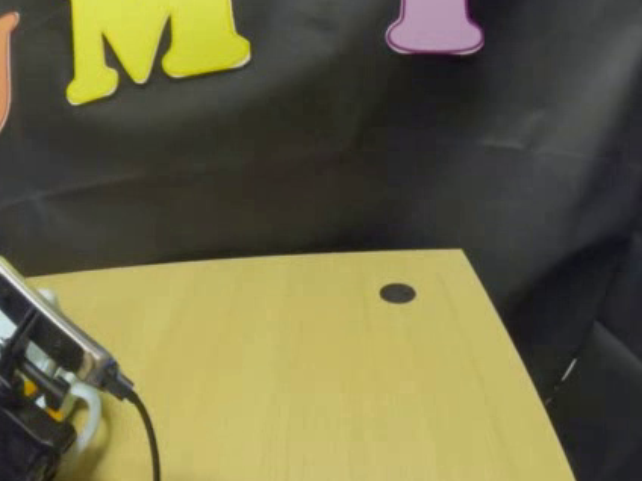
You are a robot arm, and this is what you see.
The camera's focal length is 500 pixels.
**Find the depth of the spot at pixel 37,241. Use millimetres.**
884 millimetres

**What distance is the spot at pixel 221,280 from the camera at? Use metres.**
0.797 metres

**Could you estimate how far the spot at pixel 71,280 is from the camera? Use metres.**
0.849 metres

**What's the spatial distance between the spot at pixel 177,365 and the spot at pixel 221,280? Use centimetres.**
23.2 centimetres

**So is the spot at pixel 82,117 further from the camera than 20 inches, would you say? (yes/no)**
yes

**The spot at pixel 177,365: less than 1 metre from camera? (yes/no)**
yes

